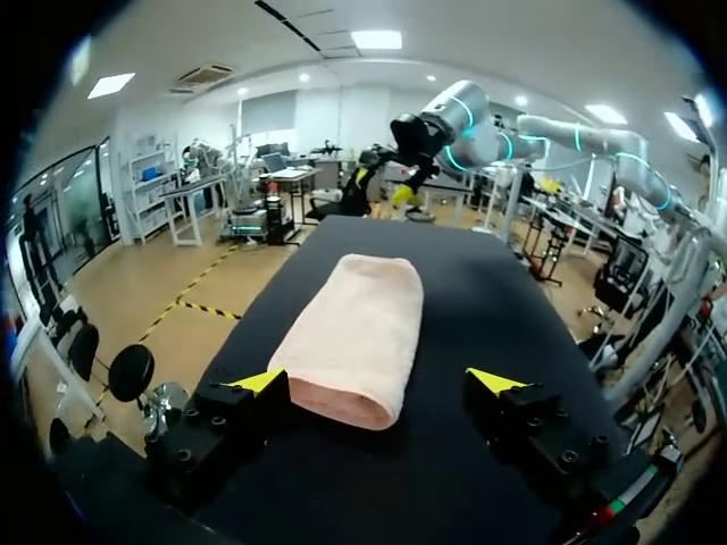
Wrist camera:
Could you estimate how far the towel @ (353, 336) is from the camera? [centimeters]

The depth is 34.5 cm.

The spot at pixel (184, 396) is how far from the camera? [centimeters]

I'd estimate 82.9 cm.

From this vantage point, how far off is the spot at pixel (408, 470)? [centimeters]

It's about 20.6 cm away.

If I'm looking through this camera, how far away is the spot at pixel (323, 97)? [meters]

The spot at pixel (323, 97) sits about 3.494 m away.

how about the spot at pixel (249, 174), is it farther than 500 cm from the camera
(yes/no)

No

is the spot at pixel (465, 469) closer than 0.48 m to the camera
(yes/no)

Yes

